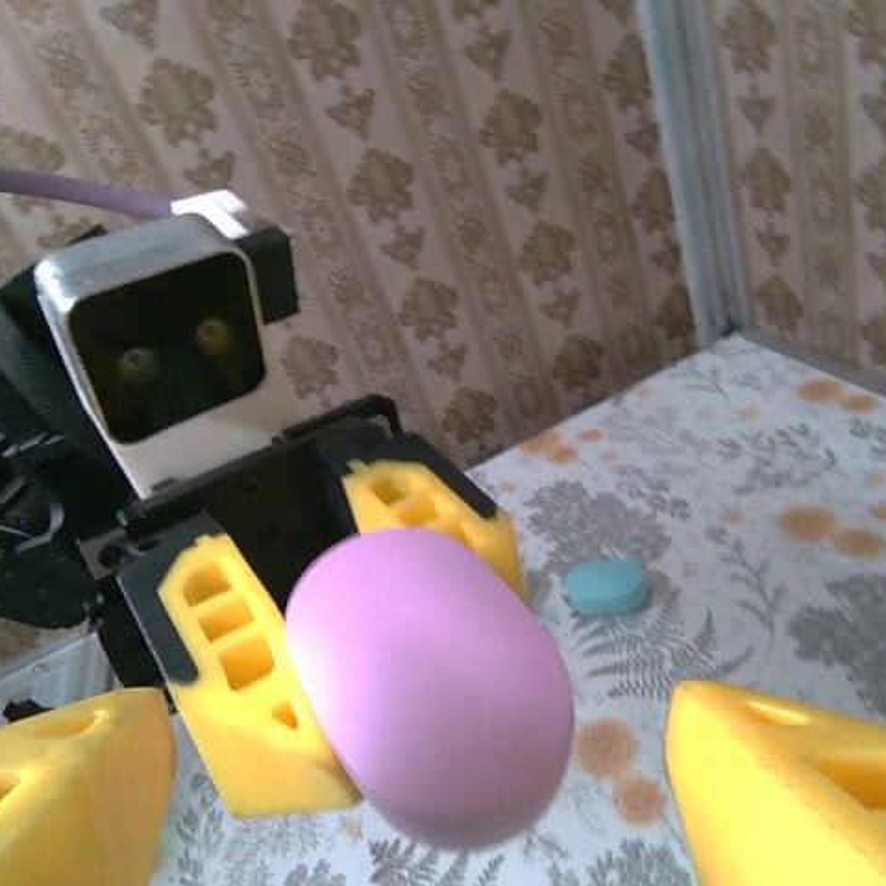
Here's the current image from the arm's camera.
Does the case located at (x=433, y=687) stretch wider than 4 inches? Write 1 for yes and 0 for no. 0
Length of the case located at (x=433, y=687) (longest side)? 2.3 inches
